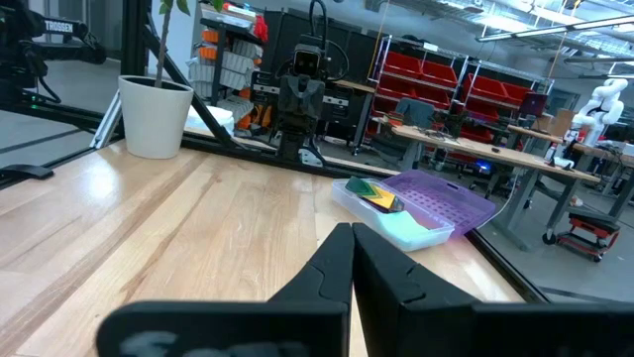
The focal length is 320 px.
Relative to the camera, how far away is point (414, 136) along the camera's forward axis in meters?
2.378

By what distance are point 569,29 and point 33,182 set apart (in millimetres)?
5756

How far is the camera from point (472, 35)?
501.6 cm

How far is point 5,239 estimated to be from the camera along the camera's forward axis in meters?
0.331

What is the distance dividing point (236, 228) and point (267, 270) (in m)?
0.101

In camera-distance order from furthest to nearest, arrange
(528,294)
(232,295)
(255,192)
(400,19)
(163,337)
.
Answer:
(400,19) → (255,192) → (528,294) → (232,295) → (163,337)

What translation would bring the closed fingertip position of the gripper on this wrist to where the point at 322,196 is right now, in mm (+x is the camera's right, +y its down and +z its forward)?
(-3, 14, 535)

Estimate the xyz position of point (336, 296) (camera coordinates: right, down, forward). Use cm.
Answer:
(0.3, 2.2, 6.1)

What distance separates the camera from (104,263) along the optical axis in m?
0.332

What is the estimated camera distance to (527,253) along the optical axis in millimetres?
2697

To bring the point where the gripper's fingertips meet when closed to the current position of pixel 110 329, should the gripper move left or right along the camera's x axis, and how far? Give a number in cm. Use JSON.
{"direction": "left", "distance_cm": 3.4}

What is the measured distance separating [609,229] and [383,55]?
3024 millimetres

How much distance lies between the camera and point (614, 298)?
7.506ft

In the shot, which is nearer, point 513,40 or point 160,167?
point 160,167

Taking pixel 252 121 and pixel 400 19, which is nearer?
pixel 252 121

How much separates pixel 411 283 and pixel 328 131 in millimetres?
4472

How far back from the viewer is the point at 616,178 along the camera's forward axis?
3447mm

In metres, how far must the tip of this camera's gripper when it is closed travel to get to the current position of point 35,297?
0.314

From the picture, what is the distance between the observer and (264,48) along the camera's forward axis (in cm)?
329.6

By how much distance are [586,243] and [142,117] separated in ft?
12.393

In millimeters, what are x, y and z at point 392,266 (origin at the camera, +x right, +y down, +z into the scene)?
(17, 20, 74)

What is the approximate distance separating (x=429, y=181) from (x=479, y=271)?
11.36 inches

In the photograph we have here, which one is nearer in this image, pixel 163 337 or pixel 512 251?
pixel 163 337

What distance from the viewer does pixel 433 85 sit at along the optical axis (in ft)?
13.939

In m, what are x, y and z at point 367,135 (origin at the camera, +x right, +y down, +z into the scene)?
(0.670, -0.625, 4.460)

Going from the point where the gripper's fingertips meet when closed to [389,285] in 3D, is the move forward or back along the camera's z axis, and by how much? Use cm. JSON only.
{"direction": "back", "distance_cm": 4.4}

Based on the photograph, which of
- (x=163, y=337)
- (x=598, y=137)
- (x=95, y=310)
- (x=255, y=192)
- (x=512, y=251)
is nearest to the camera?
(x=163, y=337)
